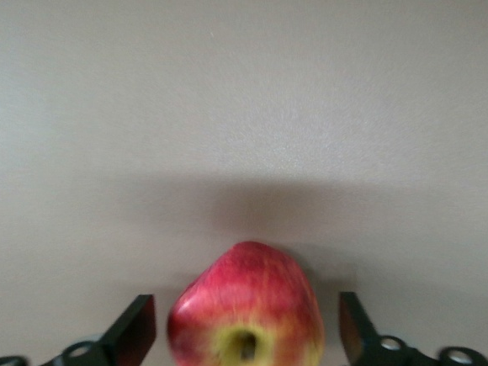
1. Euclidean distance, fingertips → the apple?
0.046 metres
